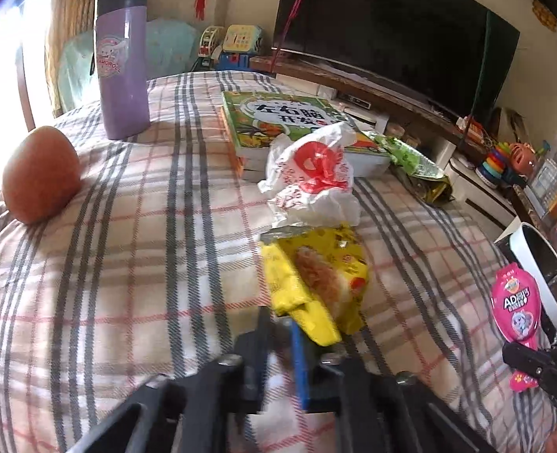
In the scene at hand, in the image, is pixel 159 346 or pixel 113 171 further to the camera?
pixel 113 171

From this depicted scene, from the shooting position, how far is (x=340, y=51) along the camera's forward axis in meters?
1.01

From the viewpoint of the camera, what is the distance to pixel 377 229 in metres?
0.19

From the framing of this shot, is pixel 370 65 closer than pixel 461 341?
No

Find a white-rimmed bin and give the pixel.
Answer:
(543, 258)

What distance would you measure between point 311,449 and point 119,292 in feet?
0.44

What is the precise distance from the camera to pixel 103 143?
0.22 meters

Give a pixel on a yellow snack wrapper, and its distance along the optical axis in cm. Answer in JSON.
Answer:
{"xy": [316, 273], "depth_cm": 9.9}

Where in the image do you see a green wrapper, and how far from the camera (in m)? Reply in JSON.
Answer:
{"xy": [414, 163], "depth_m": 0.239}

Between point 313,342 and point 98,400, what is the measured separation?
112mm

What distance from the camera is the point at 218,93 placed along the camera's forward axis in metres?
0.35

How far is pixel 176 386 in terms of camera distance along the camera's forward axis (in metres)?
0.06

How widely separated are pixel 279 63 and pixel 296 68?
0.11 m

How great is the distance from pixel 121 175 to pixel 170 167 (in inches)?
1.91

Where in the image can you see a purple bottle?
(122, 62)

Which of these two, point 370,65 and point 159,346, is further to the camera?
point 370,65

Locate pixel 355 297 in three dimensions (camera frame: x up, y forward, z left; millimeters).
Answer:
(-30, 99, -34)

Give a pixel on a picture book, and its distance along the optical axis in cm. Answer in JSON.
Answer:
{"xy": [277, 116], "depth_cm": 24.7}

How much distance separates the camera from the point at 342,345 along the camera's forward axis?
116 millimetres

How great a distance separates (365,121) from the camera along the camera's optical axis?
3.320 ft

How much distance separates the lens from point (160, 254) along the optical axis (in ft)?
0.45

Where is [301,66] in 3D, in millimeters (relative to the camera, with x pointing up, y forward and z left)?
(830, 1045, -113)
